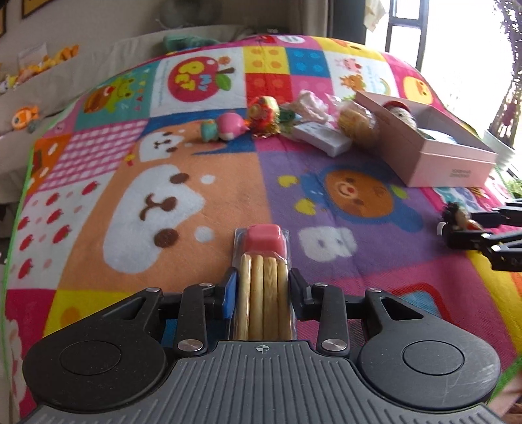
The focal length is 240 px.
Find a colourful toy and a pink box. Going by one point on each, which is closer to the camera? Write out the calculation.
Colourful toy: pixel (229, 125), depth ≈ 30.8 cm
Pink box: pixel (423, 162), depth ≈ 23.7 cm
Compare the depths: 23.7 < 30.8
Answer: pink box
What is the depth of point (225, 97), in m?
0.448
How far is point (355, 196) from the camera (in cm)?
24.6
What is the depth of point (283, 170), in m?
0.275
